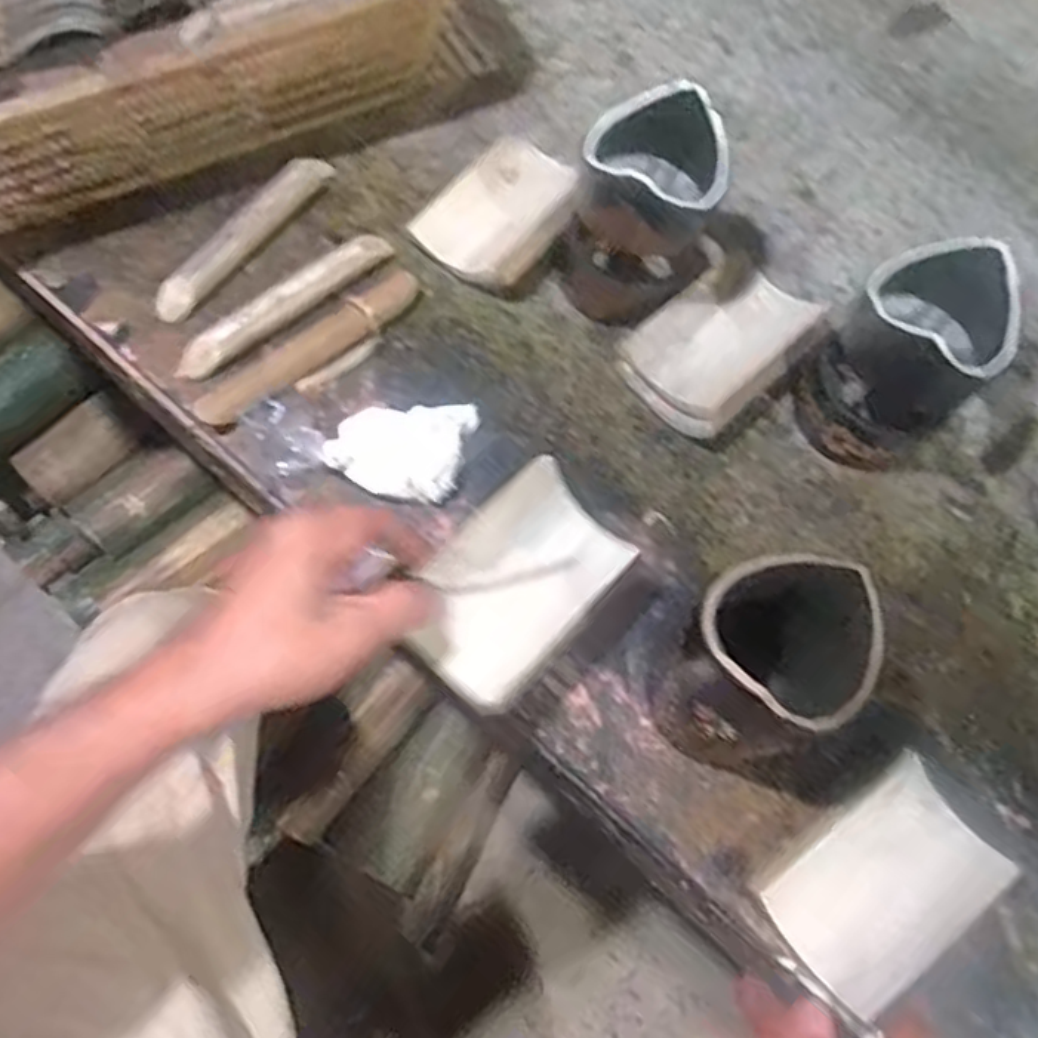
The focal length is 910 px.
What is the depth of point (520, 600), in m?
0.447
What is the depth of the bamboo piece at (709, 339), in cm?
55.8
